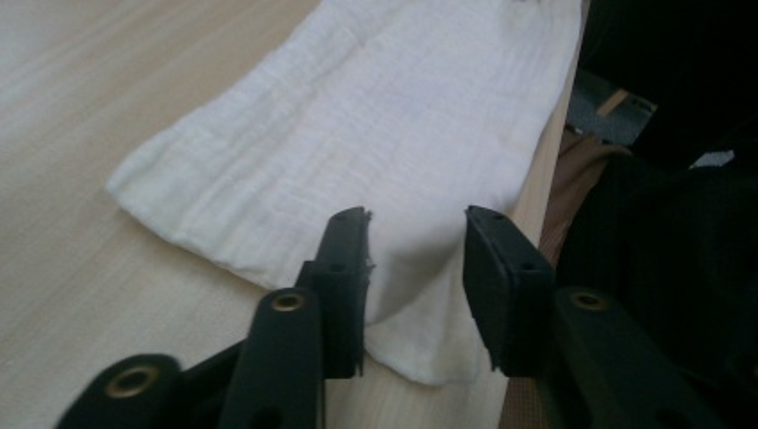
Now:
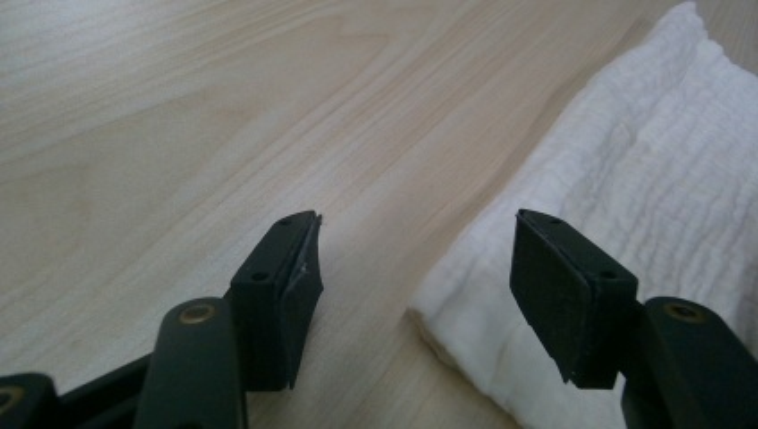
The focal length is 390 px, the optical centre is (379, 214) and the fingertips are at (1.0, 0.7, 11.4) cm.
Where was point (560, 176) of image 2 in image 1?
[268, 71]
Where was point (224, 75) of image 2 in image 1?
out of view
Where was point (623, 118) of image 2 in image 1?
[345, 22]
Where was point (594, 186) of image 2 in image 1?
[307, 76]
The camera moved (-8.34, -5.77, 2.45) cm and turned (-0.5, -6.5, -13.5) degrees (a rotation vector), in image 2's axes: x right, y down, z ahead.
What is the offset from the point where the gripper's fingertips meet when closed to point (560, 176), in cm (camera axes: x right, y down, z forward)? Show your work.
Same point in image 1: (268, 71)
Lens distortion: small
Corrected for the turn = (268, 71) rotated by (0.5, 6.5, 13.5) degrees = (350, 54)
Shift in x = 350 − 560 = -210 px
Pixels from centre = 350 − 379 = -29 px
Depth = (focal length × move right − pixels from centre × move ahead) / shift = (390 × (-8.34) − (-29) × 2.45) / (-210) = (-3252.6 − (-71.05)) / (-210) = -3181.55 / (-210) = 15.2 cm
Right of the camera = (x − centre x) × depth / focal length = (560 − 379) × 15.2 / 390 = 7.1 cm
Down from the camera = (y − centre y) × depth / focal length = (176 − 214) × 15.2 / 390 = -1.5 cm
Offset = (right, down, depth) − fingertips = (7.1, -1.5, 15.2) − (1.0, 0.7, 11.4) = (6.1, -2.2, 3.8) cm
Is that point where the fingertips would close? no
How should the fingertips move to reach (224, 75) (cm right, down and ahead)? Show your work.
Same point in image 1: out of view, so can't triangulate
Depth by eye ≈ 14.7 cm
Right of the camera = (x − centre x) × depth / focal length = (224 − 379) × 14.7 / 390 = -5.8 cm
Down from the camera = (y − centre y) × depth / focal length = (75 − 214) × 14.7 / 390 = -5.2 cm
Offset = (right, down, depth) − fingertips = (-5.8, -5.2, 14.7) − (1.0, 0.7, 11.4) = (-6.8, -5.9, 3.3) cm
Is that point where the fingertips would close? no
